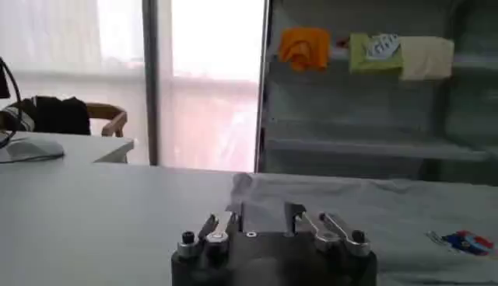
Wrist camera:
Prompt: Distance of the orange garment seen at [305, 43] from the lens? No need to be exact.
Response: 36 in

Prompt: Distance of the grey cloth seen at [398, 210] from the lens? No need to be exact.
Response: 16 in

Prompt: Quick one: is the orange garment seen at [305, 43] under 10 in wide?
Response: yes

